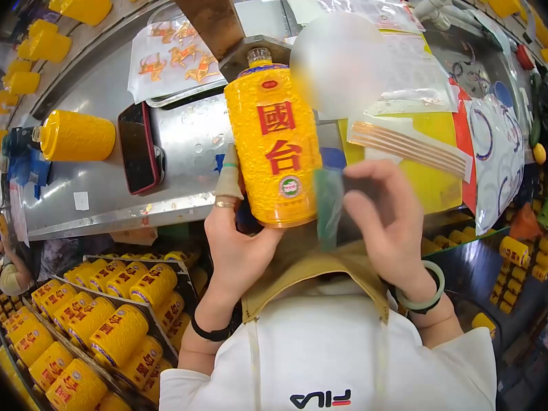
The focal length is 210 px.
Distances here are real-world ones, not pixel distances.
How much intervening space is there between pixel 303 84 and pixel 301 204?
0.20m

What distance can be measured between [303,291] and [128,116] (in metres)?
0.43

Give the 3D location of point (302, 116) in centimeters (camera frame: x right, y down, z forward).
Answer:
(2.6, -8.1, 17.9)

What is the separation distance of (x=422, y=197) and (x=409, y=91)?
18.4cm

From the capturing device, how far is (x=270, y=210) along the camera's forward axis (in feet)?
0.68

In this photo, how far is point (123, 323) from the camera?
0.31 m

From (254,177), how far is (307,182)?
0.05 meters

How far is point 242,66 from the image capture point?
8.18 inches

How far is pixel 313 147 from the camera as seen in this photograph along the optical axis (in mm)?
195

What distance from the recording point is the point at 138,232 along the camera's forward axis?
0.63 m

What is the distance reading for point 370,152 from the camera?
0.933 ft

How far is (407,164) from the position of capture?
284mm

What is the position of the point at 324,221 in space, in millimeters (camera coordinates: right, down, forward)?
(48, 16, 200)

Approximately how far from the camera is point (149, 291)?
17.23 inches

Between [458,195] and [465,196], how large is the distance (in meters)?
0.03

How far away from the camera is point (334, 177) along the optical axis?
17.9 centimetres

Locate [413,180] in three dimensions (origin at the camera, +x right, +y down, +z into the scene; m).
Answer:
(0.229, -0.039, 0.288)

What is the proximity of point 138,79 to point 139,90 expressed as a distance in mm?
28
